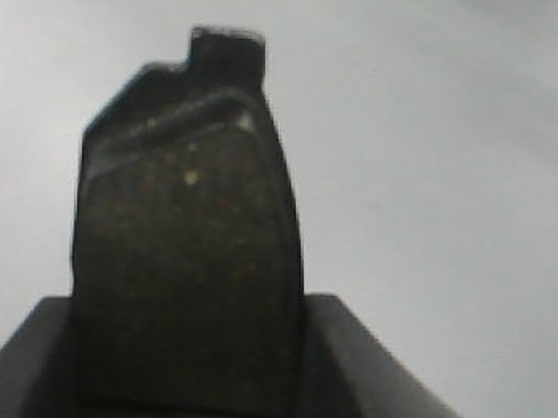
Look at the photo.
Q1. Which object has the greater depth, pixel (x=245, y=269) or pixel (x=552, y=357)?
A1. pixel (x=552, y=357)

Q2. How far into the scene is pixel (x=7, y=256), counting from the camera, in meters?
A2. 1.41 m

Q3. Identify the one closer to the camera: pixel (x=44, y=4) or pixel (x=47, y=106).
A3. pixel (x=47, y=106)

Q4. Report the depth value at pixel (x=325, y=264). [meters]
A4. 1.51 m

